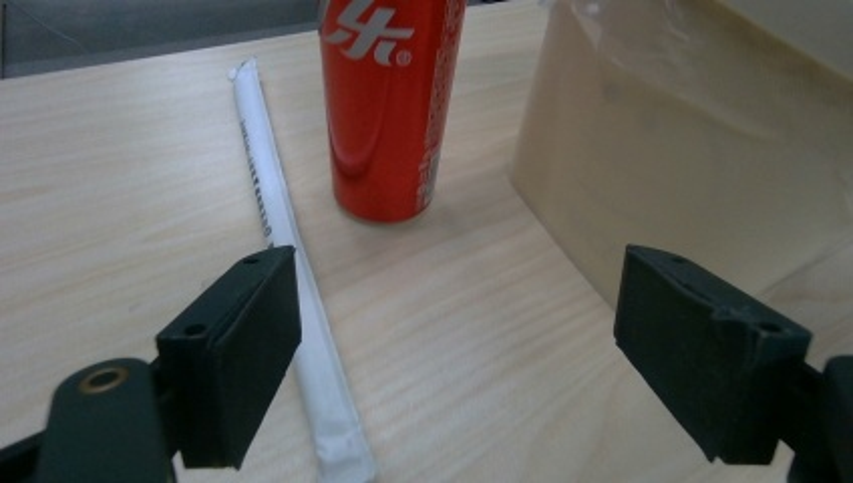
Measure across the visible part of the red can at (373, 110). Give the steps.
Physical size ≈ 5.3 cm
Opposite edges: (326, 110), (445, 110)
Size in the image = 445 - 326 = 119 px
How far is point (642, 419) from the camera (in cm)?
18.6
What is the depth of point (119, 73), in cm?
29.2
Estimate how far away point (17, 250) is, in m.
0.203
